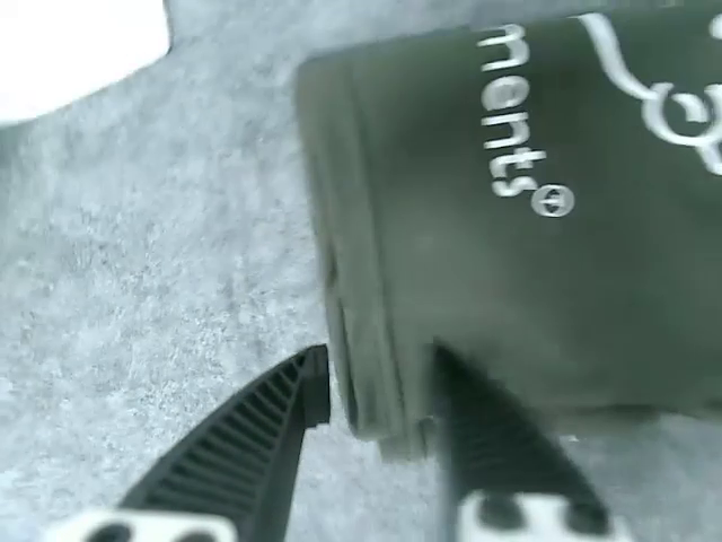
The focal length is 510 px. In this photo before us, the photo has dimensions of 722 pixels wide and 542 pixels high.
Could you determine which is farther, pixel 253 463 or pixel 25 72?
pixel 25 72

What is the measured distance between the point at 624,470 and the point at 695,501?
0.124 ft

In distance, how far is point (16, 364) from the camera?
185mm

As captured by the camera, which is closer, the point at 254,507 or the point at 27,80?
the point at 254,507

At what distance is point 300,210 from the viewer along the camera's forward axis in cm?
18.1

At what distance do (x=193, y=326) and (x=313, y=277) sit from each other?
0.155 ft

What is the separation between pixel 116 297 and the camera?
18.3 cm

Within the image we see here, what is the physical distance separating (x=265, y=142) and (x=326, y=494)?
135 millimetres

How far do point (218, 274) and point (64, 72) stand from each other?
8.1 centimetres

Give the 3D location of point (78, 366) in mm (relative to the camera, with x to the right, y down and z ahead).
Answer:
(-98, 36, 186)

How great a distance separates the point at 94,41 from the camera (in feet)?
0.530

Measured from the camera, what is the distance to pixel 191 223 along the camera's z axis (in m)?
0.181

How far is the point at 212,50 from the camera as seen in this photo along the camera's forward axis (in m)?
0.164

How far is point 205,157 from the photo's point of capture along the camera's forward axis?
0.571 ft

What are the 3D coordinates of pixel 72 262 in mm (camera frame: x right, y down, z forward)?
(-97, -1, 179)

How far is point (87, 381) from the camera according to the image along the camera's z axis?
18.7 centimetres

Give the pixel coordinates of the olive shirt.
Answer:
(508,226)

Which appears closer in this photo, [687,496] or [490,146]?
[490,146]
